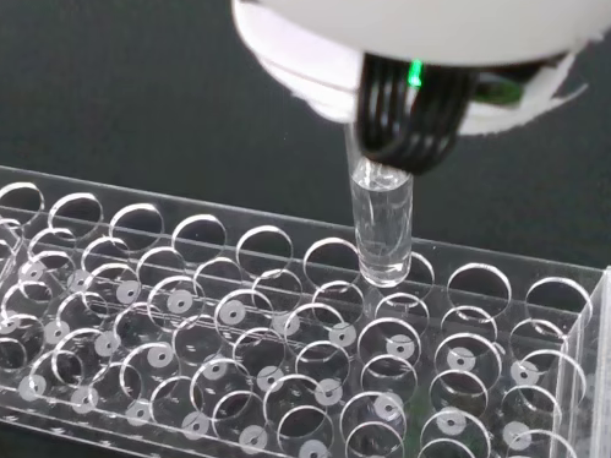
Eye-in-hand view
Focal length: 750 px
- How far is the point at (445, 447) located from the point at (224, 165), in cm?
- Somewhere around 16.3 cm.
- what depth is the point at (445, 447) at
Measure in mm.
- About 281 mm.
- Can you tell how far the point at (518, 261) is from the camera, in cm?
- The camera is 24.9 cm from the point at (518, 261).
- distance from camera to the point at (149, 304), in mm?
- The point at (149, 304) sits about 320 mm away.
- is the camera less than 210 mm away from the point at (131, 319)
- No
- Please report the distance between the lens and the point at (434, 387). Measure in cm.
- About 29.2 cm from the camera.
